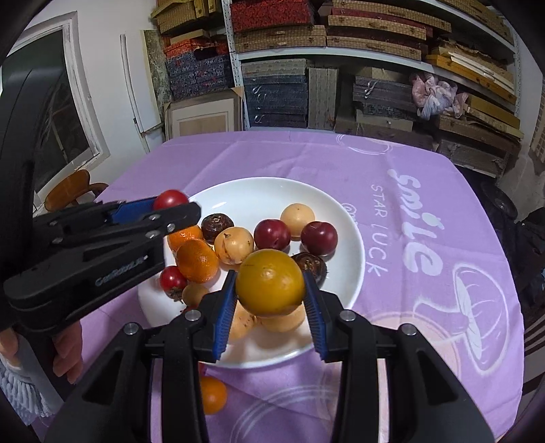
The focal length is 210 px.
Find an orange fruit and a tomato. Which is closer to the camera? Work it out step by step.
Orange fruit: pixel (197, 262), depth ≈ 19.7 cm
Tomato: pixel (169, 199), depth ≈ 14.9 cm
Depths: 14.9 < 19.7
Answer: tomato
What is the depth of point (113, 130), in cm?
98.9
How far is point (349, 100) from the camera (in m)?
1.041
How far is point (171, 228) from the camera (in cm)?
12.4
